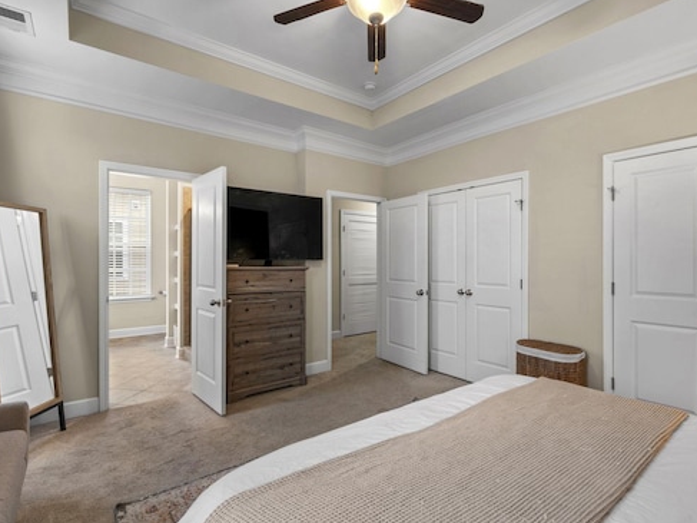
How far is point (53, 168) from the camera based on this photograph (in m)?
2.80

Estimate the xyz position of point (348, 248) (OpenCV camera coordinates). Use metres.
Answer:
(0.00, -0.21, 6.04)

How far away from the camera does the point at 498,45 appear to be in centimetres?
273

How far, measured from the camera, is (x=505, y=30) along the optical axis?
2.62 meters

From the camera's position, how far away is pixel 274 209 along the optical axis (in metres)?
3.72

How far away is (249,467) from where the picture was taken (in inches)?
43.4

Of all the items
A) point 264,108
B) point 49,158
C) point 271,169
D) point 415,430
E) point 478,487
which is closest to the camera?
point 478,487

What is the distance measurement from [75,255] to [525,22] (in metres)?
3.78

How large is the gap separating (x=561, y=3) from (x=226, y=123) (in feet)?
9.41

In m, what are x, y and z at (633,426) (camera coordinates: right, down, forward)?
(1.04, 0.60, 1.31)

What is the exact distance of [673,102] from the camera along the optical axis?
244 cm

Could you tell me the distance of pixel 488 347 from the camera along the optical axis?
11.5 feet

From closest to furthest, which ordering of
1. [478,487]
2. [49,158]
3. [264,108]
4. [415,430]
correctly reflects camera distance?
1. [478,487]
2. [415,430]
3. [49,158]
4. [264,108]

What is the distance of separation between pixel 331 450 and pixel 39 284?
8.73ft

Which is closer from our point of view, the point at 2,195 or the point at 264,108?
the point at 2,195

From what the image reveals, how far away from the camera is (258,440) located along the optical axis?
250 centimetres

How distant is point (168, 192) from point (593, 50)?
5.44 metres

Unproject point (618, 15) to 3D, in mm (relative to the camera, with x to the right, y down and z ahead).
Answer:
(1603, -1457, 2145)

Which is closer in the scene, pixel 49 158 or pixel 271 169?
pixel 49 158

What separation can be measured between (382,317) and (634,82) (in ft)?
10.5

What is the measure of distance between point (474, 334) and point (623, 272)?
140 cm

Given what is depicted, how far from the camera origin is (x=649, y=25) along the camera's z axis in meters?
2.15
